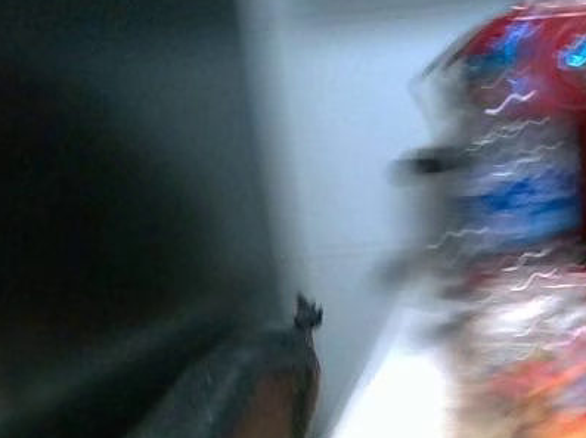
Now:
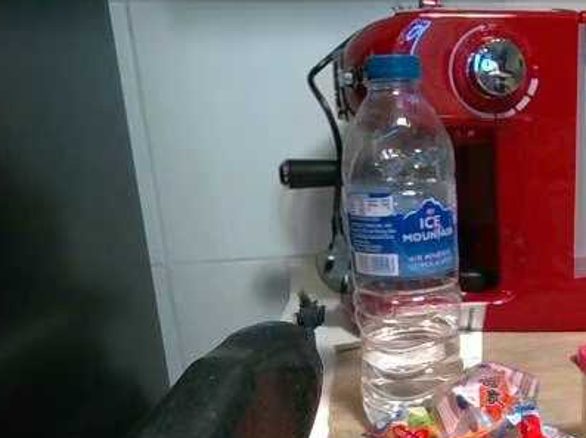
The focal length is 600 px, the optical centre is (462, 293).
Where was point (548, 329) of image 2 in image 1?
out of view
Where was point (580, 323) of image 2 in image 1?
out of view
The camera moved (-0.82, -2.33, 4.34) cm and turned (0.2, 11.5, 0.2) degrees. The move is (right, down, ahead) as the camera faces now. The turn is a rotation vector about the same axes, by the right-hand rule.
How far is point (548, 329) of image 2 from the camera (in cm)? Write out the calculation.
In image 1: out of view, so can't triangulate
Estimated depth ≈ 54.5 cm
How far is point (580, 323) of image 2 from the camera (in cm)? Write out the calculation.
In image 1: out of view, so can't triangulate
Estimated depth ≈ 54.9 cm
